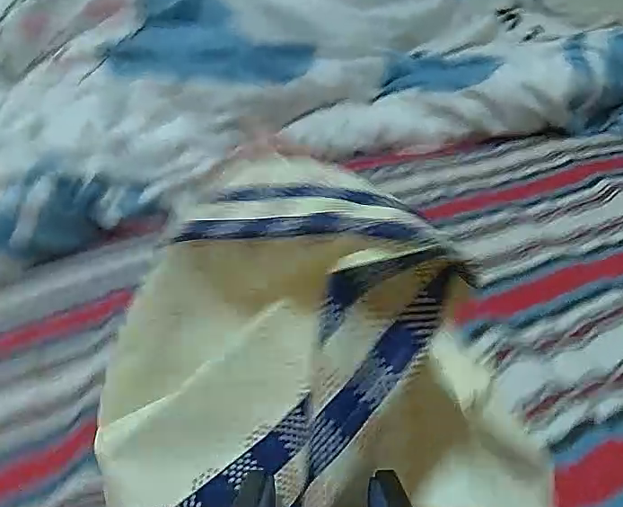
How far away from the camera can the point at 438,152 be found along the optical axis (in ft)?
2.387

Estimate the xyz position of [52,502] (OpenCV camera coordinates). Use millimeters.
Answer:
(-134, 125, 309)

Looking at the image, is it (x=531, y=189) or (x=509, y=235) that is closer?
(x=509, y=235)

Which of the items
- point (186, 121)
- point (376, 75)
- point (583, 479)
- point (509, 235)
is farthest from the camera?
point (376, 75)

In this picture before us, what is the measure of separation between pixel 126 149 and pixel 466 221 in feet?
1.122

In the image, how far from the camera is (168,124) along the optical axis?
2.262ft

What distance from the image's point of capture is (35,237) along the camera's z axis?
0.580 m

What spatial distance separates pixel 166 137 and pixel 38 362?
1.036ft

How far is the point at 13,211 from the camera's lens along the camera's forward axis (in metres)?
0.570

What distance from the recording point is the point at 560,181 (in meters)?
0.621

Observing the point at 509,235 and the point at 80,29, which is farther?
the point at 80,29

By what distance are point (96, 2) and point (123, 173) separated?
0.243m

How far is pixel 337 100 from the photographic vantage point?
0.779m

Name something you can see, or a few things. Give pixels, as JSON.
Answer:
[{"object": "shopping bag", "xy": [289, 376]}]

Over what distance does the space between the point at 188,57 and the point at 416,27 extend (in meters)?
0.320

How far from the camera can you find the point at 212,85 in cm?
71.6

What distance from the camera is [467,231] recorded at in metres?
0.538

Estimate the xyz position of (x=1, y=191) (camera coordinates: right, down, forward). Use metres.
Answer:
(-0.286, -0.062, 0.574)
